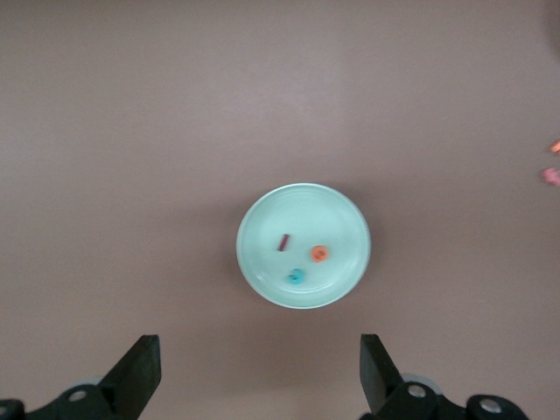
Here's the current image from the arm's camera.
Input: Give your best guess for how wide the green plate is. Answer in inches. Round it. Leave out the unit.
Output: 8
Input: Tell me the distance from the viewpoint to the green plate. Answer in inches. Round it. Leave out the unit.
Output: 20
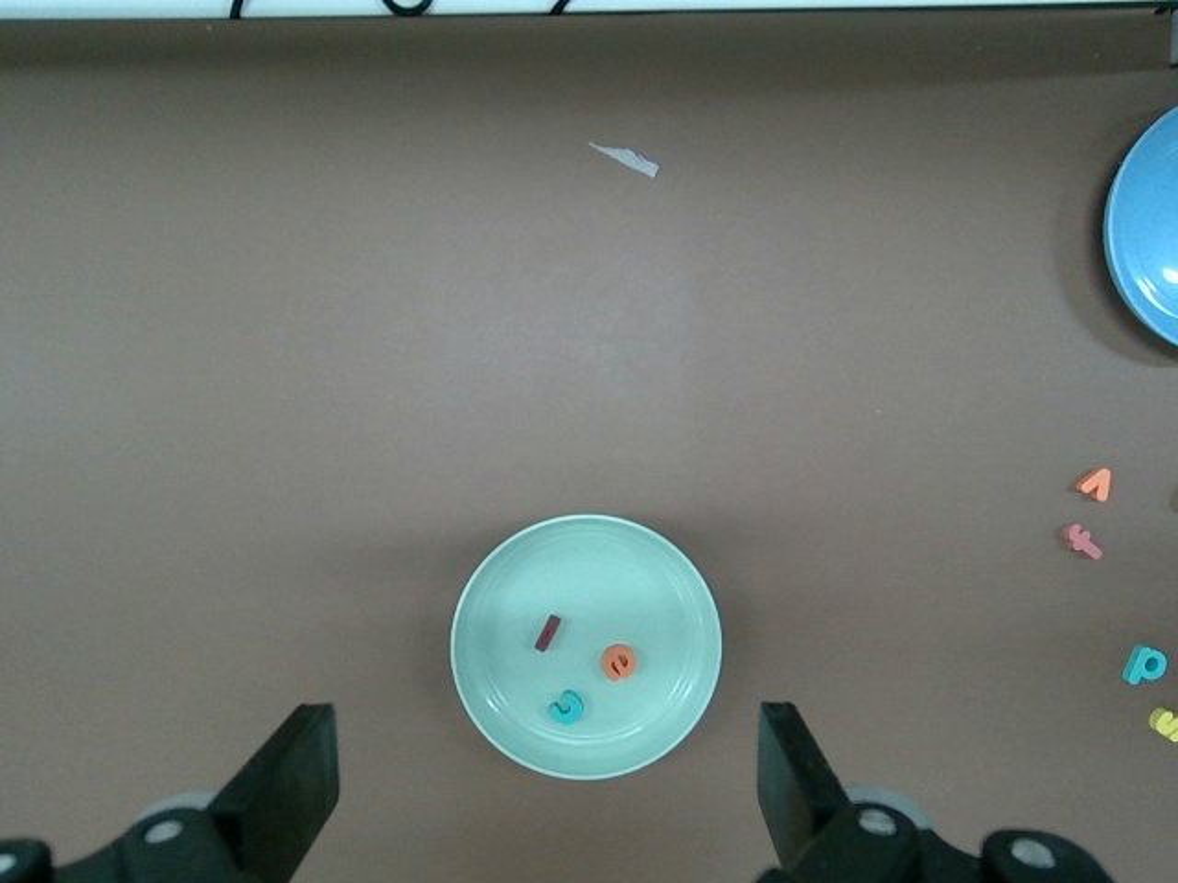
Input: Tell me the distance from the viewpoint to the green plate. Answer in inches. Round it. Leave out the unit.
Output: 21
